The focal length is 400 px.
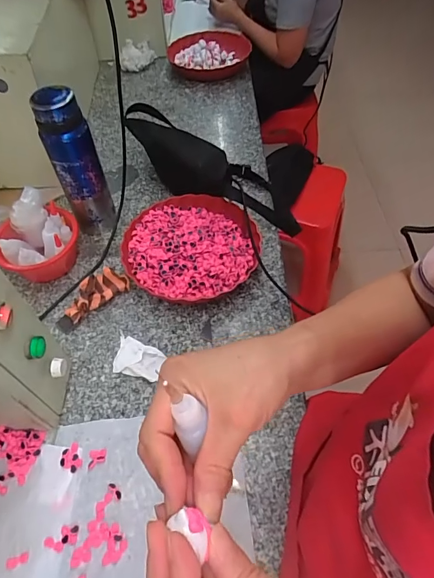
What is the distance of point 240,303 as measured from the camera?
68.6cm

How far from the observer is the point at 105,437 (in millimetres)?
562

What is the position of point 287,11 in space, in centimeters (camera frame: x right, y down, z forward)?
(20.6, -81.7, 114.5)

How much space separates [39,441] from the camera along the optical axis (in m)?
0.543

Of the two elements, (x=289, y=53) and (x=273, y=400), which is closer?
(x=273, y=400)

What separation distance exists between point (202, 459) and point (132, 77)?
3.889 feet

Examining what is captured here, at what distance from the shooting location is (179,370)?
0.237 m

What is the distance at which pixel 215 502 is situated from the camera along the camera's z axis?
21.6 centimetres

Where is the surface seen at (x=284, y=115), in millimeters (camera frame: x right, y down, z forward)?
(248, -641, 1448)

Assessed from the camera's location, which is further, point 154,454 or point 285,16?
point 285,16

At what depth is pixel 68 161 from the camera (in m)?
0.645

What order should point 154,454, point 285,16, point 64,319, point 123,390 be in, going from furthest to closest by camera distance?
1. point 285,16
2. point 64,319
3. point 123,390
4. point 154,454

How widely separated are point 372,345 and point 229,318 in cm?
36.1

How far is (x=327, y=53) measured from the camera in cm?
134.5

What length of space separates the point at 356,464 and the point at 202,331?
35.7cm

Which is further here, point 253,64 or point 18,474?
point 253,64

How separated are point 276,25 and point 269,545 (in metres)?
1.330

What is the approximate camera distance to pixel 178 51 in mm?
1147

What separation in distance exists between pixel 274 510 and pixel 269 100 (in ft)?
4.102

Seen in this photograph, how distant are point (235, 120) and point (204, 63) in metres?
0.260

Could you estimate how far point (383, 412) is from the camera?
31.2 centimetres

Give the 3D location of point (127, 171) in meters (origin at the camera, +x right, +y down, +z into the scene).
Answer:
(-0.208, -0.273, 0.904)

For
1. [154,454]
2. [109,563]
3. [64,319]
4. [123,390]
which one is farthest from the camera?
[64,319]
